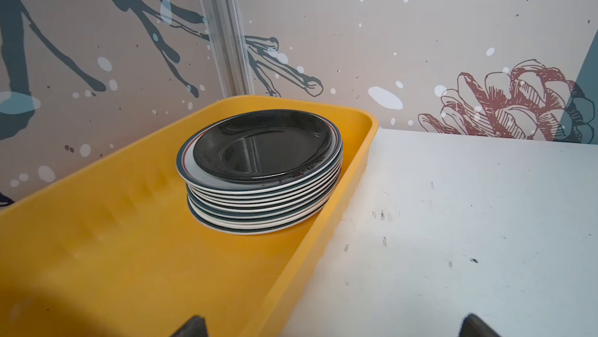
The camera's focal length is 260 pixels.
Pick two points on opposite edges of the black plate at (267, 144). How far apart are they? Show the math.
Physical size ~ 14.6 cm
Edges: (193, 157), (332, 132)
Apparent size = sqrt((332 - 193)**2 + (157 - 132)**2) = 141 px
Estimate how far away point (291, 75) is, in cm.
47.7
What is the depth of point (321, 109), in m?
0.369
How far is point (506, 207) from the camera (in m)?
0.304
